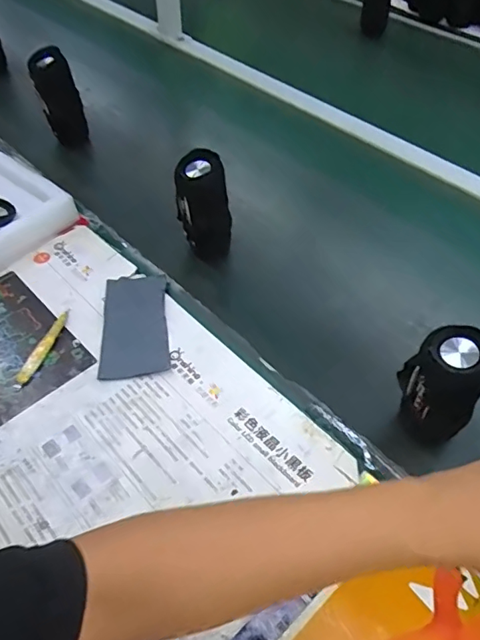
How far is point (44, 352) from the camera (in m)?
0.609
